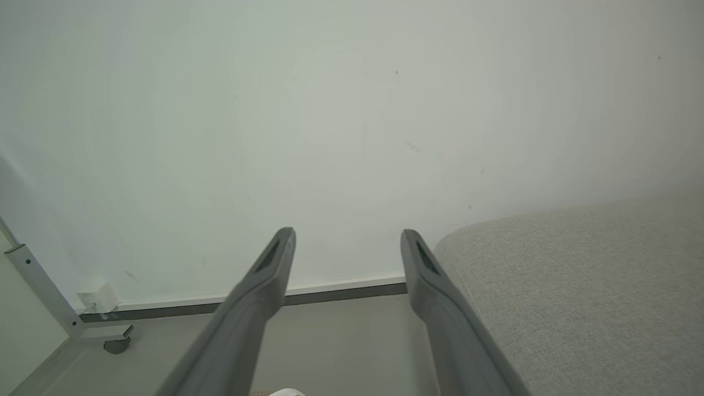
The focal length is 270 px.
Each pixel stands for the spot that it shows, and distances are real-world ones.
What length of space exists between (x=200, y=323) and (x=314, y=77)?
2.529 feet

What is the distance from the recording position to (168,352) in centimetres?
76.2

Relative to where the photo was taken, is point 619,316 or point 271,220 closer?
point 619,316

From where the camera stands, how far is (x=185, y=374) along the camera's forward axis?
5.5 centimetres

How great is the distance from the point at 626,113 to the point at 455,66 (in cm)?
39.9

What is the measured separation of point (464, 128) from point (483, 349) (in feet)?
2.051

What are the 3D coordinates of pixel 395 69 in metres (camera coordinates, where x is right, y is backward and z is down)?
(0.096, -0.552, -0.312)

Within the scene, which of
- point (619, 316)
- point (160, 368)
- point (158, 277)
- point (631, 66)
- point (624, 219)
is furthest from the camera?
point (158, 277)

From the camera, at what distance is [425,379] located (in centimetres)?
55.5

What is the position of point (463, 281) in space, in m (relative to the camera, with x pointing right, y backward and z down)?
(0.154, -0.361, 0.083)

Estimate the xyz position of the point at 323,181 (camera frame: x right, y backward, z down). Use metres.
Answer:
(-0.066, -0.670, -0.096)

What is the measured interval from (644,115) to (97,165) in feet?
4.312

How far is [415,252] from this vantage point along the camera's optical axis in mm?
94

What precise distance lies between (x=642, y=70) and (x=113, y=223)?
53.09 inches

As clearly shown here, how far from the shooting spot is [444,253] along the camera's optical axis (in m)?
0.435

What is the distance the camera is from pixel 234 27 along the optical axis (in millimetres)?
534

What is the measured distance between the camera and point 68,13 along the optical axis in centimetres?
52.8

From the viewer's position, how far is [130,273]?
2.727 ft

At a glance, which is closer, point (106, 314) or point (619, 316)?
point (619, 316)

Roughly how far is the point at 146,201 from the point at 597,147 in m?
1.131

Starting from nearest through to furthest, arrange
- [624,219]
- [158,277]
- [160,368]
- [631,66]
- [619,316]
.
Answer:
[619,316], [624,219], [631,66], [160,368], [158,277]

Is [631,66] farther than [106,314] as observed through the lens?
No

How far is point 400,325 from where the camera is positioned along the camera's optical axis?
71.5 centimetres
